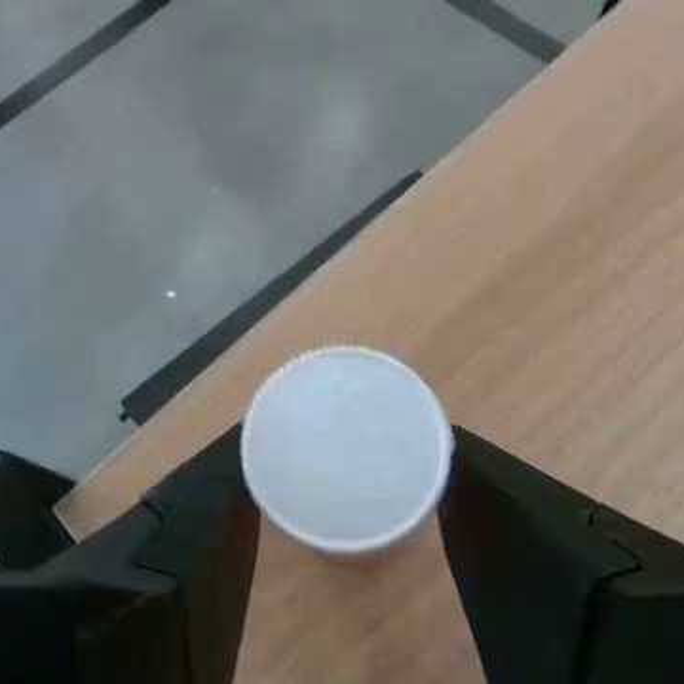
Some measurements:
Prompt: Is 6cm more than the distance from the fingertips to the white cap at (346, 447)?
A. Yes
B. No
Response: A. Yes

